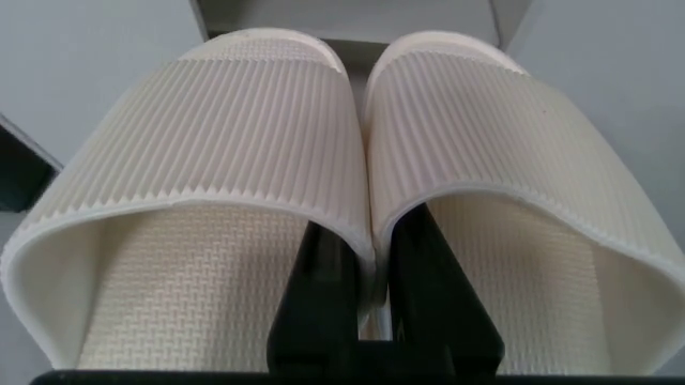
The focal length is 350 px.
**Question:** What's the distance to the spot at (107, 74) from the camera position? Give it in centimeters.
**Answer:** ~25.2 cm.

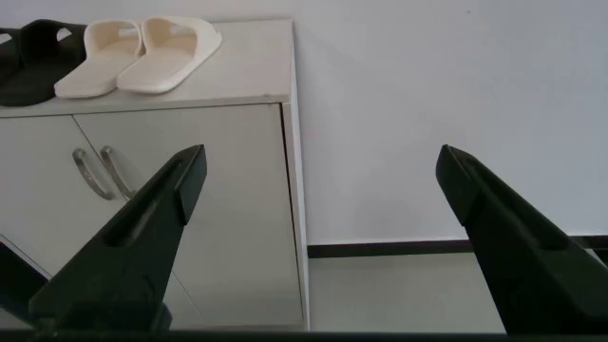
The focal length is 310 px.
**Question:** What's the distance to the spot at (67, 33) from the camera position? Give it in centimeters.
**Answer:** ~54.7 cm.

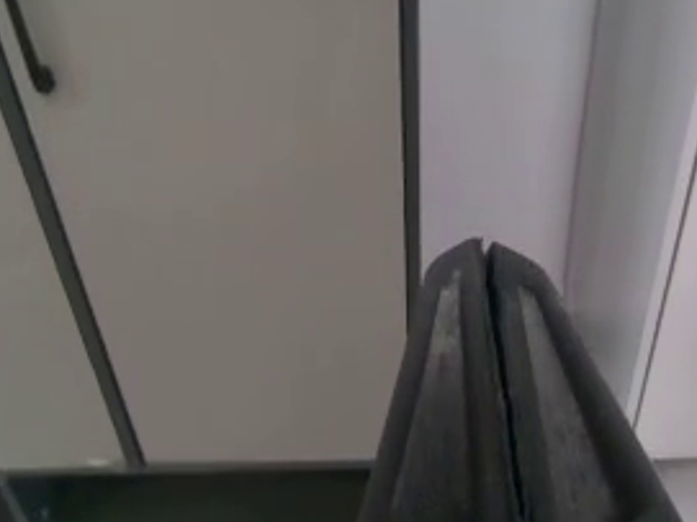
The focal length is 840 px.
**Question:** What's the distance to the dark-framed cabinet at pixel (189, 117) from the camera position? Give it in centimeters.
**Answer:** ~55.3 cm.

